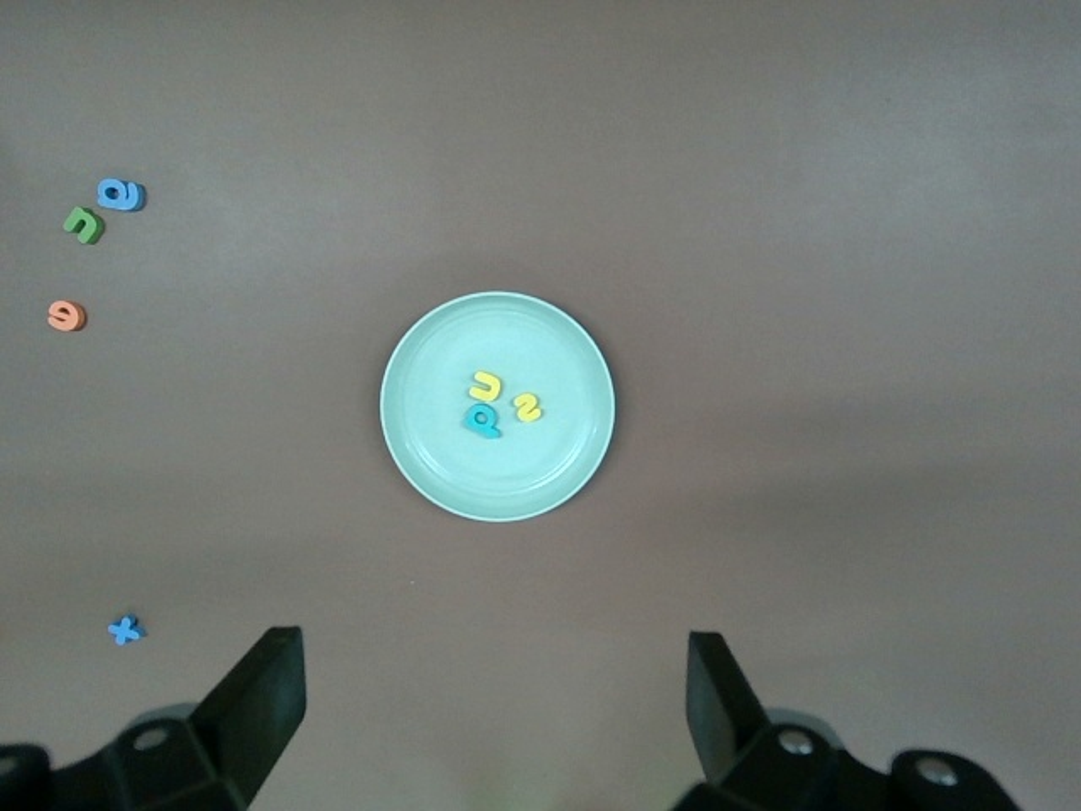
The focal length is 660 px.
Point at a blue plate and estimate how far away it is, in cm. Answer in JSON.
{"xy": [494, 460], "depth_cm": 58.1}
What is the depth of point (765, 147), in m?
0.538
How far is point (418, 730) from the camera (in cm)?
64.1
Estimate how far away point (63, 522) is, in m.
0.601
